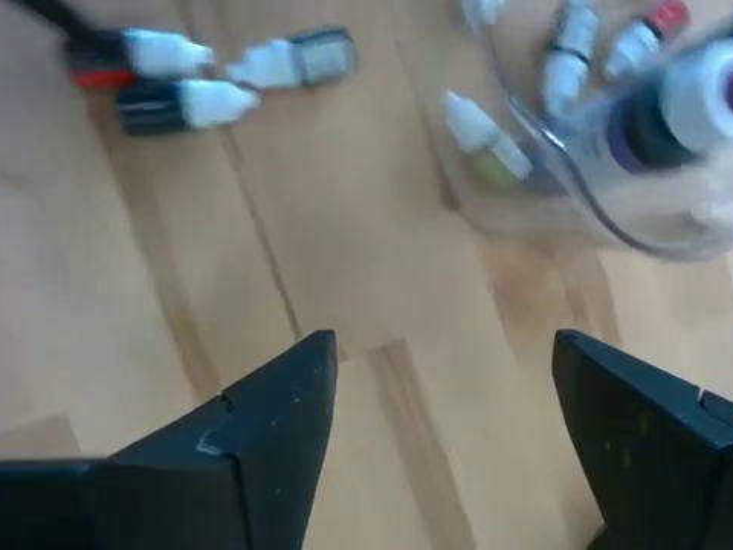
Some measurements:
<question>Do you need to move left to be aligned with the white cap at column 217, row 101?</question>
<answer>yep</answer>
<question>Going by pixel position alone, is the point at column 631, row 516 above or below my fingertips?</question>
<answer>In the picture, the point at column 631, row 516 is below the fingertips.</answer>
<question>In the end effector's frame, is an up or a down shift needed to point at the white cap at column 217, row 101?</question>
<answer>It's up.</answer>
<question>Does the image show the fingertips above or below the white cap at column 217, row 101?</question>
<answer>The fingertips appear below the white cap at column 217, row 101 in the image.</answer>
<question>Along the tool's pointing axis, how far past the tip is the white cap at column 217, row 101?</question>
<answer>4.0 inches or so.</answer>
